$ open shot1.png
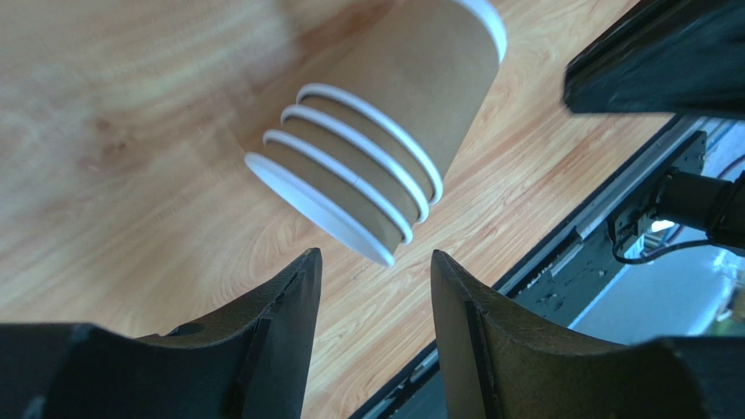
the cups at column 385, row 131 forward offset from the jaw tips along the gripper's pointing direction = 0.043m
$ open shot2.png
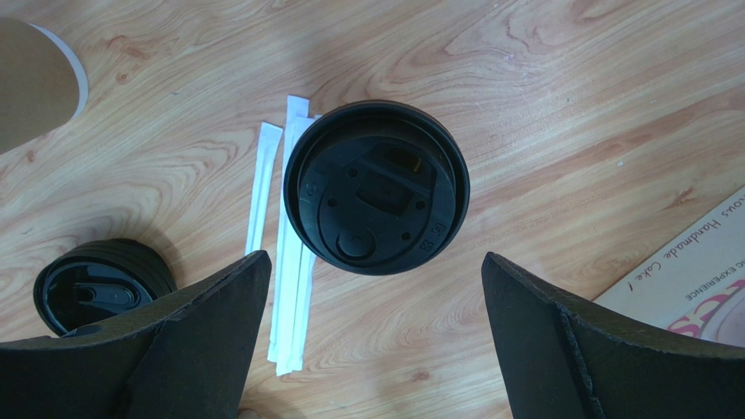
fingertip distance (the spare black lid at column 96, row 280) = 0.255m
